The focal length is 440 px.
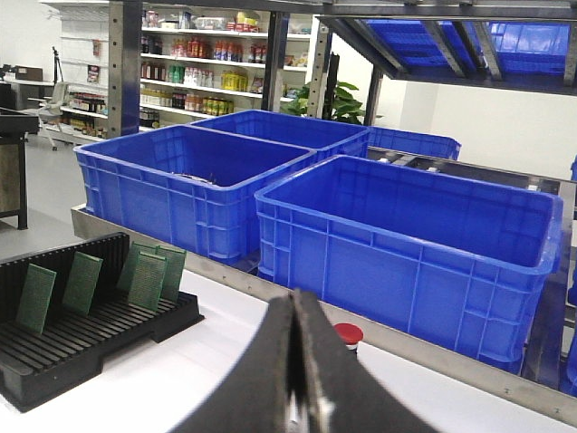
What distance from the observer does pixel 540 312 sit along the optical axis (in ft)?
2.288

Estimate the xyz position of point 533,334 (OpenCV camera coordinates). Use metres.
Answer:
(0.349, 0.168, 0.649)

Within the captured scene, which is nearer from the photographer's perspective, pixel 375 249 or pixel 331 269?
pixel 375 249

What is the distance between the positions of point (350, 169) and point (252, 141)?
26.7 centimetres

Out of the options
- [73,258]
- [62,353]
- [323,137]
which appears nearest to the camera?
[62,353]

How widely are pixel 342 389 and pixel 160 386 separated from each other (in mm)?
513

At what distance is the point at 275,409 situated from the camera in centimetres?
6.7

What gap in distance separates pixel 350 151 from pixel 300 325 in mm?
1050

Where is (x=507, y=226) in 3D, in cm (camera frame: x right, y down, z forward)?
(39.5, 1.8, 81.3)

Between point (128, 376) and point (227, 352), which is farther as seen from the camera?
point (227, 352)

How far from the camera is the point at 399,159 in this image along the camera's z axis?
4.971 ft

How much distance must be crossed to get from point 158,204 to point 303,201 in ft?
0.907

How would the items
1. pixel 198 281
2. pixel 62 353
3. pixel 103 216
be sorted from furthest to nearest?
pixel 103 216, pixel 198 281, pixel 62 353

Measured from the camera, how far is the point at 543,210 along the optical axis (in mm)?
777

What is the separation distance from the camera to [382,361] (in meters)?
0.628

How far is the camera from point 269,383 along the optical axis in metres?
0.075

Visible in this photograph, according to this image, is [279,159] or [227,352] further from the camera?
[279,159]

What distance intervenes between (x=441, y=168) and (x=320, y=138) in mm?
452

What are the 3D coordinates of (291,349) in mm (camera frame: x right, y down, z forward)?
(1, 26, 89)

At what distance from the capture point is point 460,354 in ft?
1.966

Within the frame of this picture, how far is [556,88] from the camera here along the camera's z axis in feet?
6.881

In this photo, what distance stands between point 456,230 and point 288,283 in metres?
0.356

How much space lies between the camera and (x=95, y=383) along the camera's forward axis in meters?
0.522
